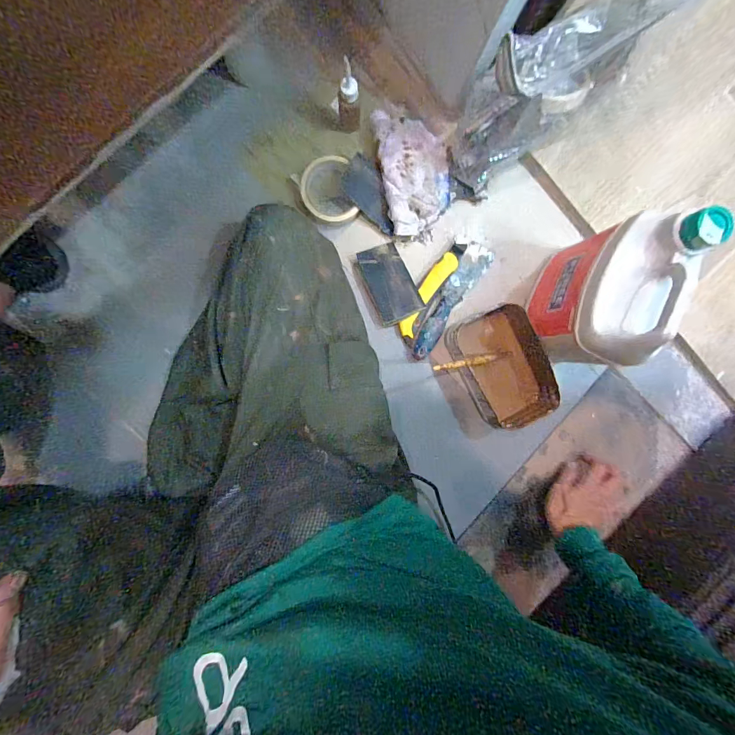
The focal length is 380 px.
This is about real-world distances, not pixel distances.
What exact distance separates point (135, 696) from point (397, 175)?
681 millimetres

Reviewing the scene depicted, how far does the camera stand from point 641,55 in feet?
1.830

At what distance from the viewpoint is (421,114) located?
60.4 cm

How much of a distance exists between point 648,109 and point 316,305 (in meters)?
0.617

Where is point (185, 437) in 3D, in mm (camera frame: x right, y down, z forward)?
(-245, 94, 511)

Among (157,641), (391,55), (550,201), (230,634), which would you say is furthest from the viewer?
(550,201)

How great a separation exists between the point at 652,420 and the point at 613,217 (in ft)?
1.158

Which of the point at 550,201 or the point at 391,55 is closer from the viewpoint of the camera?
the point at 391,55

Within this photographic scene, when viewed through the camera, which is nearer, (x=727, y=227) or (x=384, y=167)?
(x=727, y=227)

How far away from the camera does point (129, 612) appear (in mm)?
369

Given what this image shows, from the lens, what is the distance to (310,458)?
0.438 meters

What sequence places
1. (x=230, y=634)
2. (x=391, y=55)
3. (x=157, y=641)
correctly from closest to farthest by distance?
(x=230, y=634)
(x=157, y=641)
(x=391, y=55)

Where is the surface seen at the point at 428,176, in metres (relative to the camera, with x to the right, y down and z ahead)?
(0.094, -0.291, 0.578)

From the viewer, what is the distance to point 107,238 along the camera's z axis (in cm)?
57.5

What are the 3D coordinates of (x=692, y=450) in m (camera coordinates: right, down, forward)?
(0.562, 0.143, 0.655)

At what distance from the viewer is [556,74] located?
388 millimetres

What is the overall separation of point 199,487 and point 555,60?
60.3cm

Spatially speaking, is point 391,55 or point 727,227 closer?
point 727,227

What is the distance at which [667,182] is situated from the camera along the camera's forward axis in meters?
0.623

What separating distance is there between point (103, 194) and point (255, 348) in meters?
0.353

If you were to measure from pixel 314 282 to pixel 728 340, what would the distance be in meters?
0.714

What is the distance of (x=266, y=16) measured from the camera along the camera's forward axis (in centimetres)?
51.1

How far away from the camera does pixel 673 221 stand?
409 mm
